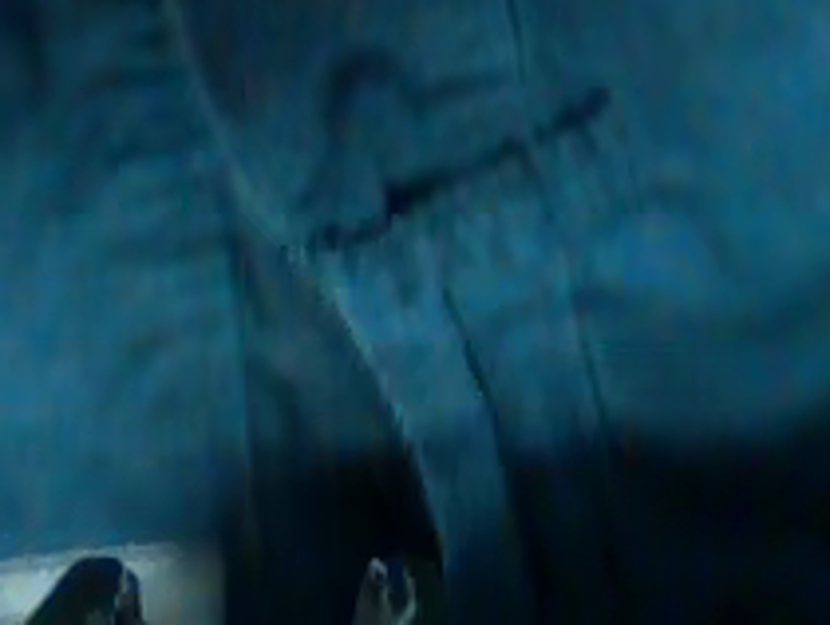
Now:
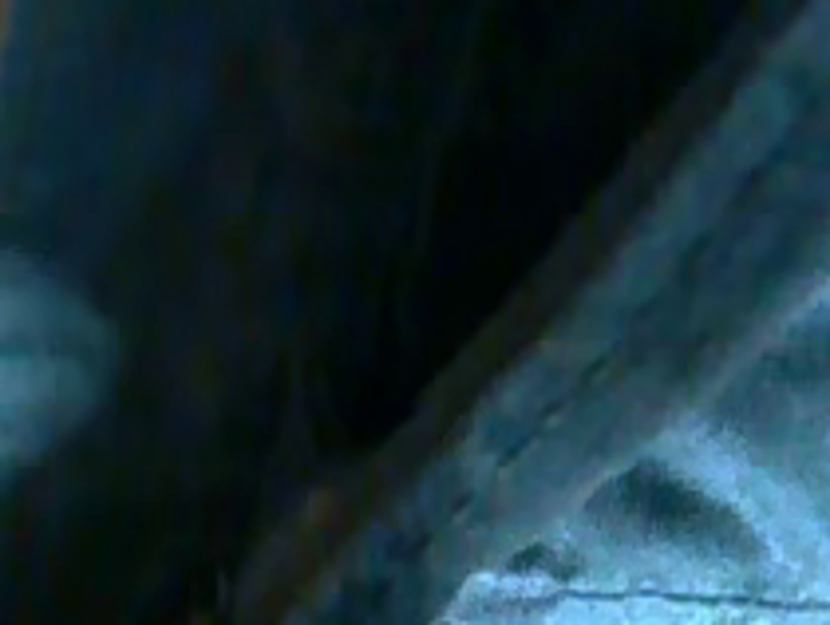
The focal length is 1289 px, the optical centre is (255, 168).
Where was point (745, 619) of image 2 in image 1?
out of view
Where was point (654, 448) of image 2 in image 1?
out of view
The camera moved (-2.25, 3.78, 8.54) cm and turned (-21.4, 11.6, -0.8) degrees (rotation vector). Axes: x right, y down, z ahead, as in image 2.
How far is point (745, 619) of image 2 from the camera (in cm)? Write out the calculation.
Same point in image 1: out of view, so can't triangulate
Depth by eye: about 16.7 cm
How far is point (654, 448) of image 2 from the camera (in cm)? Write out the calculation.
Same point in image 1: out of view, so can't triangulate
Depth by eye: about 14.9 cm
